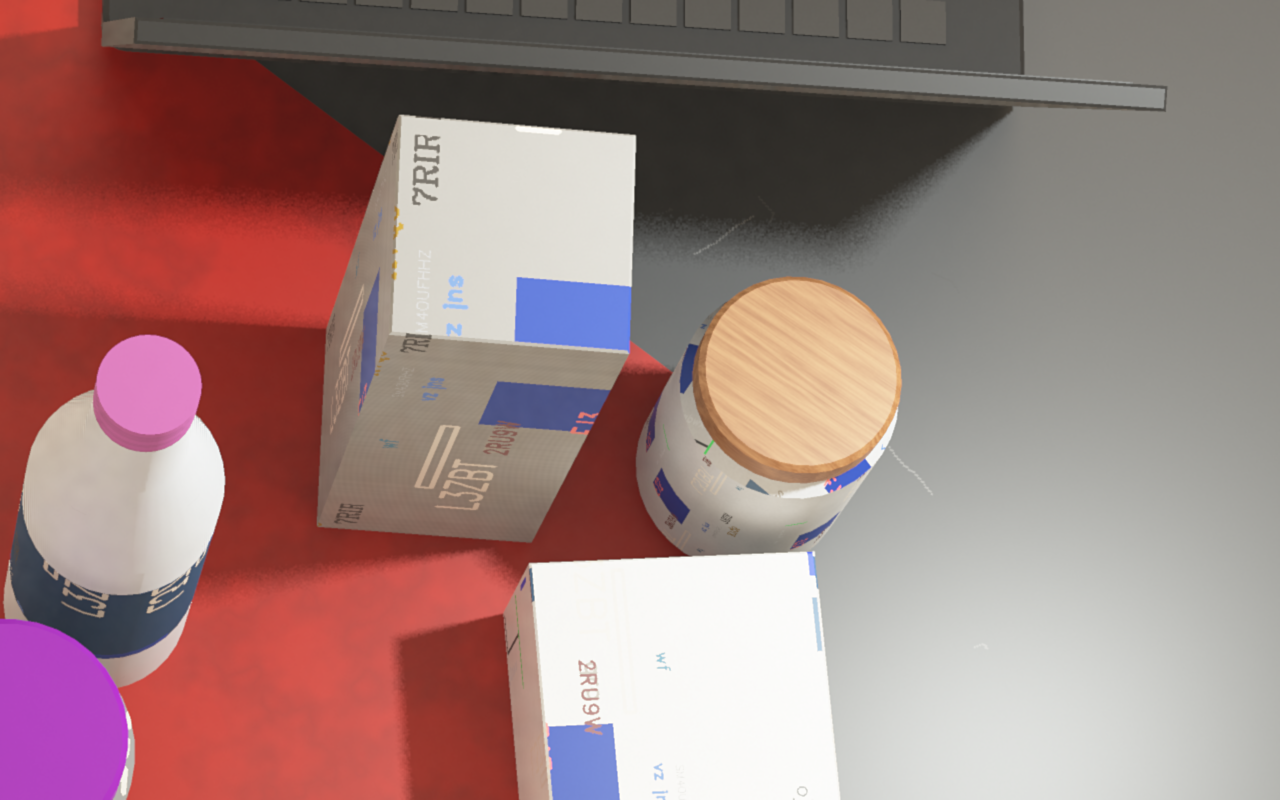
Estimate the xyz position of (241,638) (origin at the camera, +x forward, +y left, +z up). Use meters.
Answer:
(1.707, 0.131, -0.078)

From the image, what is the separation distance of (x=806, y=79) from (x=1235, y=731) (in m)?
0.31

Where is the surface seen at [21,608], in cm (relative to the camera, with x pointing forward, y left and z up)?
(165.4, 19.7, -6.6)

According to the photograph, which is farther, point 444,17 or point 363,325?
point 444,17

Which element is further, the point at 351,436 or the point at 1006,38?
the point at 1006,38

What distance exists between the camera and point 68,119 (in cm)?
175.2

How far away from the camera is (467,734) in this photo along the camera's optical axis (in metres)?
1.71

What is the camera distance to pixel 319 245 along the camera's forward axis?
69.03 inches

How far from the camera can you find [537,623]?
5.452 feet

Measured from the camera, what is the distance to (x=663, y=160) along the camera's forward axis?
1.78 m

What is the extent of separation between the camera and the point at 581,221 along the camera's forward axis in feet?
5.10

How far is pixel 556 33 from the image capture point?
70.02 inches

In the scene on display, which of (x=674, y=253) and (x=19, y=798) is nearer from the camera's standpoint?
(x=19, y=798)

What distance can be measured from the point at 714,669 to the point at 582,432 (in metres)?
0.10

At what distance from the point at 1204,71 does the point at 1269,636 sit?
206mm

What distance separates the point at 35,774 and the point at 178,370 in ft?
0.46

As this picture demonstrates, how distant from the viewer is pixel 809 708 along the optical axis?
5.472ft
